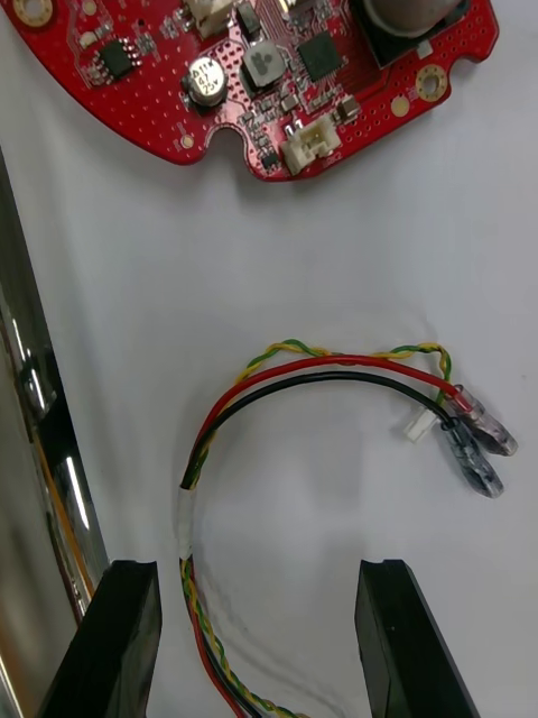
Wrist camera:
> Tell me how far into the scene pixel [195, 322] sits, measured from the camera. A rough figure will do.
4 inches
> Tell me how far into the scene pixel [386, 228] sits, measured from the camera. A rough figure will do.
4 inches
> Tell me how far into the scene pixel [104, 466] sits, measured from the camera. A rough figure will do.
5 inches
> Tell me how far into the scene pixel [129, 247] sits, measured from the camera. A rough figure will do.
4 inches
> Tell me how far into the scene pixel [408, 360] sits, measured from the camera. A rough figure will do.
4 inches
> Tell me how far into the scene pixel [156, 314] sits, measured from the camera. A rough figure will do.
4 inches
